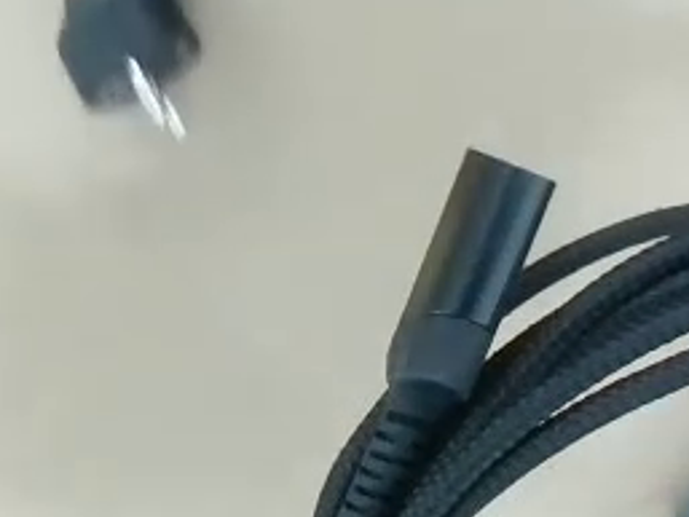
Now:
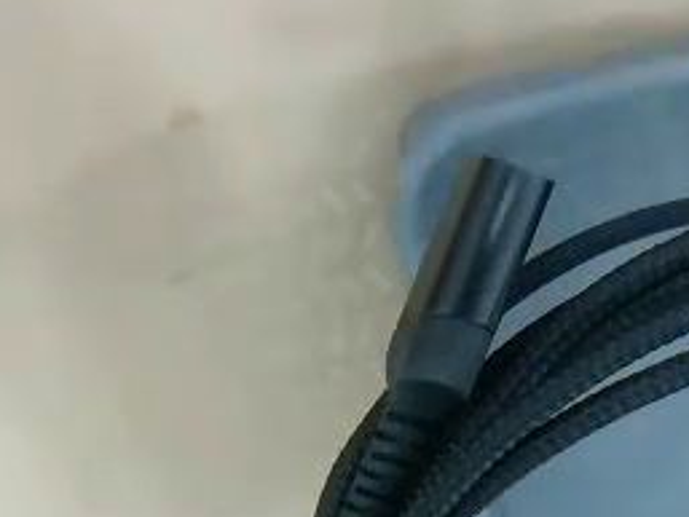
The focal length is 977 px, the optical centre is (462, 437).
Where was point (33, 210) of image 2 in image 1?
out of view
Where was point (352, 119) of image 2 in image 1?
out of view
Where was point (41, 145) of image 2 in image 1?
out of view
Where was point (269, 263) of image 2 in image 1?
out of view
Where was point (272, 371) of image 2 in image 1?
out of view
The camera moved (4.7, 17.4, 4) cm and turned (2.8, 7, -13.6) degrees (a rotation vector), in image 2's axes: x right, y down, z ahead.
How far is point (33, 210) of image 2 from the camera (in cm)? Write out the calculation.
Same point in image 1: out of view, so can't triangulate
Depth by eye ≈ 32.5 cm
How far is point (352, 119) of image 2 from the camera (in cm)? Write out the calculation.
Same point in image 1: out of view, so can't triangulate
Depth by eye ≈ 32.9 cm
